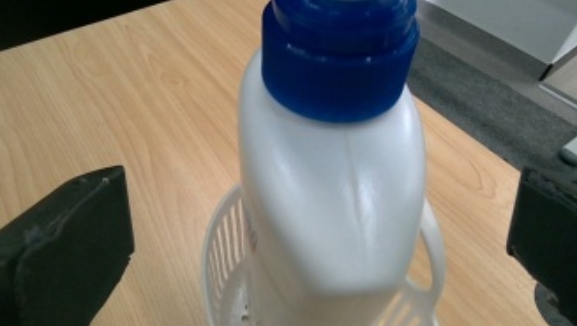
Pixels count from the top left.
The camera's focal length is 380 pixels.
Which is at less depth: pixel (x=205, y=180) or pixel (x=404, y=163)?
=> pixel (x=404, y=163)
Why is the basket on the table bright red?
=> It isn't red; it's white.
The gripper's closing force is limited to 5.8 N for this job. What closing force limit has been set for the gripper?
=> 5.8 N
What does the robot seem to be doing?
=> It seems to be lining up its gripper with the bottle, either to pick it up or after placing it in the basket.
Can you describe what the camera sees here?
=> A white plastic bottle with a blue cap stands in a white slotted basket on a light wood-grain table. Black gripper fingers show at the left and right edges. Grey flooring is visible beyond the table.
